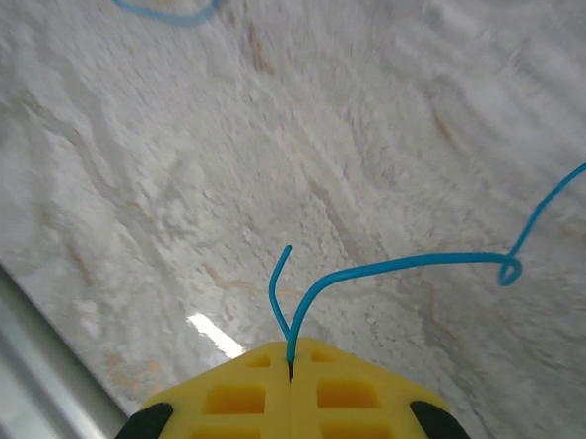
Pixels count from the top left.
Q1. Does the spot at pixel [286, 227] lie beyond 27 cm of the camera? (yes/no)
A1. no

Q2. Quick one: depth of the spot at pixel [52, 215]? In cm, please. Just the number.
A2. 20.5

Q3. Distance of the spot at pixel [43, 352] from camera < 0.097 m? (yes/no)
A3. no

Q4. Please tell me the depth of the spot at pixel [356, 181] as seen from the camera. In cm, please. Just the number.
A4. 16.2

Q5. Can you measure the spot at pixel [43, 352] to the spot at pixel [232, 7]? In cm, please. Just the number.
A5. 20.0

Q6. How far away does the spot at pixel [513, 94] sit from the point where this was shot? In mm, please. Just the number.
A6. 151

